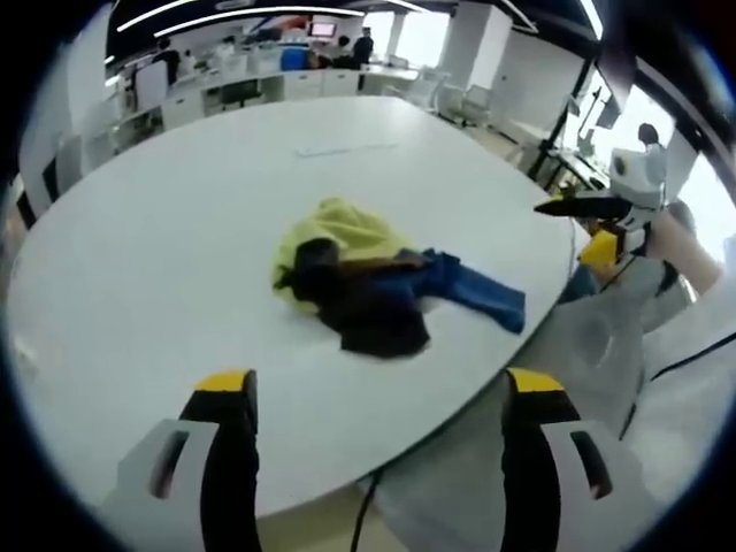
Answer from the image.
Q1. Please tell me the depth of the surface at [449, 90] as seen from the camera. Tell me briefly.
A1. Maybe 271.7 cm.

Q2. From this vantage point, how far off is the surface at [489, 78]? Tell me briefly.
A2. 302.1 cm or so.

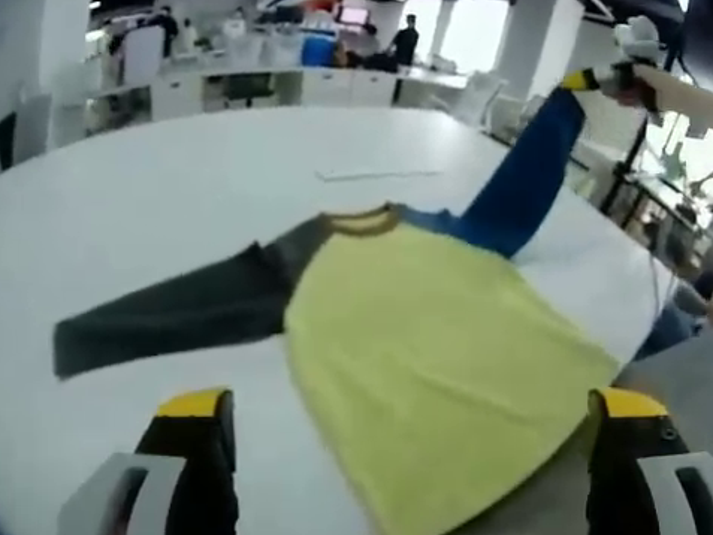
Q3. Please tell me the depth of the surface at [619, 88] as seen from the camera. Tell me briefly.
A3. Maybe 28.6 cm.

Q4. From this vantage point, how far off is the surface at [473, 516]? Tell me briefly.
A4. 19.1 cm or so.

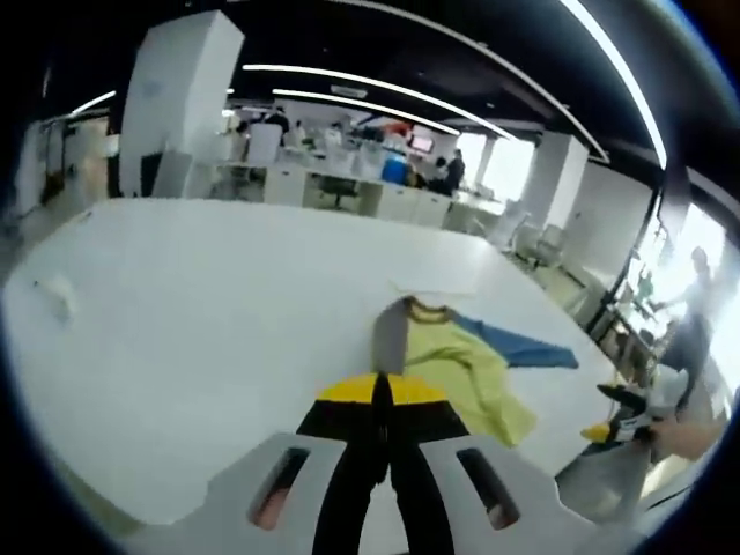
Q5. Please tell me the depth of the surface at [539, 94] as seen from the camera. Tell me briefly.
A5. Maybe 247.4 cm.

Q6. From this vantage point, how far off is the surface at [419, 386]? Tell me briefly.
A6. 10.0 cm or so.

